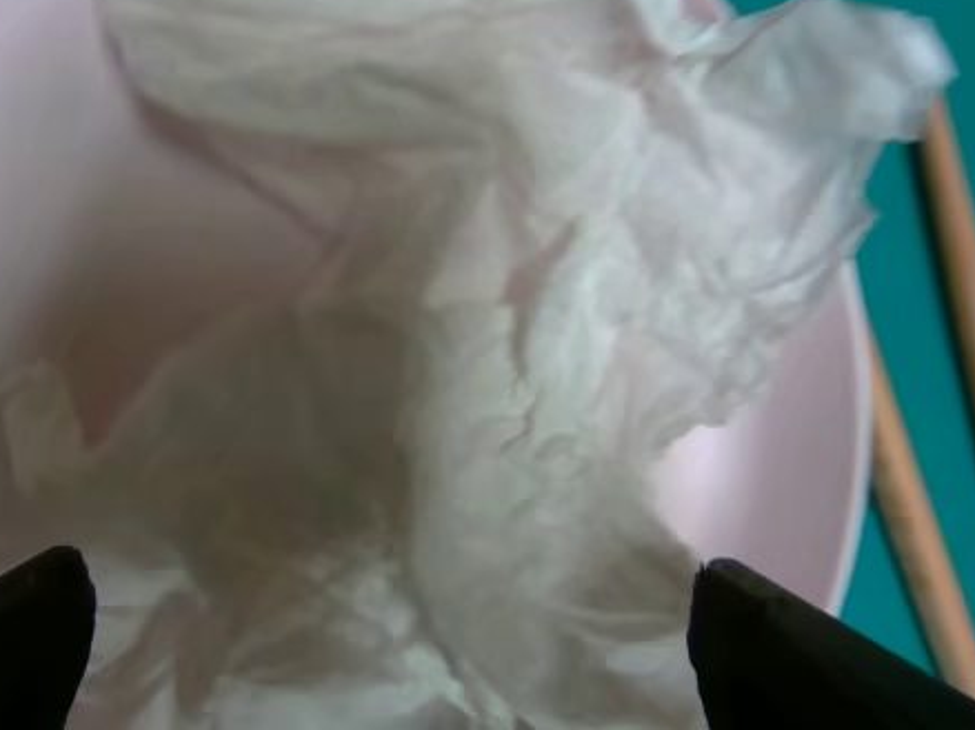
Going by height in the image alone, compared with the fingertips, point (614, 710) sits lower.
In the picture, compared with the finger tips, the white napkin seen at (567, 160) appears higher.
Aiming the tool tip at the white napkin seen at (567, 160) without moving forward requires 2.6 centimetres to the right and 4.8 centimetres up.
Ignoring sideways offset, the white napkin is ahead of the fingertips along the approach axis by 3.5 centimetres.
